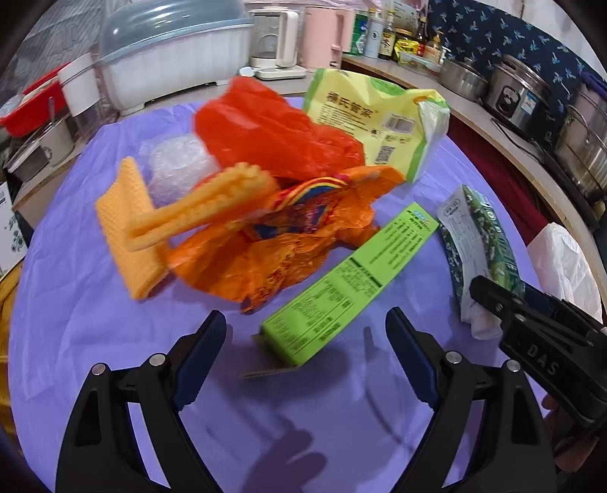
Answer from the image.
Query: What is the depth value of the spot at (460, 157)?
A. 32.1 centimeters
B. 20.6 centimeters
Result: A
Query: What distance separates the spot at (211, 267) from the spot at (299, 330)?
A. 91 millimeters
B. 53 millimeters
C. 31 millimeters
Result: B
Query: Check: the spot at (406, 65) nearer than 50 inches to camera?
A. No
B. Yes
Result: B
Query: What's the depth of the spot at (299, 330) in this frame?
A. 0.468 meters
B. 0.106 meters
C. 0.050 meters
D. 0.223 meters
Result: B
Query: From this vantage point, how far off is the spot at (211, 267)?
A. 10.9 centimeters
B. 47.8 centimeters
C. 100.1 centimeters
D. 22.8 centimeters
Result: A
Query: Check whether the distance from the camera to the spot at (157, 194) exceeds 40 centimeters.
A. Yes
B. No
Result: B
